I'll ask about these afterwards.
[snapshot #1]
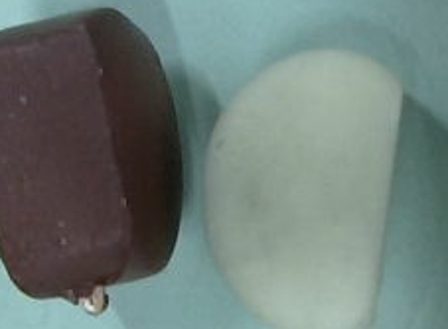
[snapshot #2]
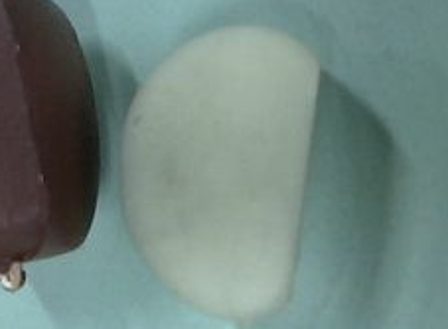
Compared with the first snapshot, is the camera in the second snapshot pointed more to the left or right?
right

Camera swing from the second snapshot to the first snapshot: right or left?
left

